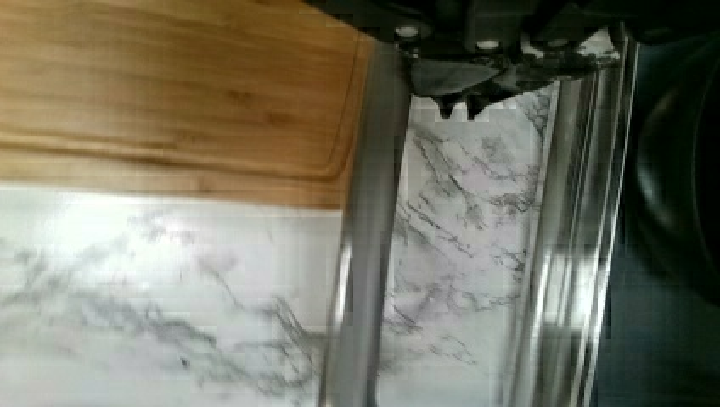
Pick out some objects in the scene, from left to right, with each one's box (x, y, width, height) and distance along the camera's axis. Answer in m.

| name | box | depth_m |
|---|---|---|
| wooden cutting board | [0, 0, 372, 207] | 0.249 |
| black pan | [627, 36, 93, 269] | 0.263 |

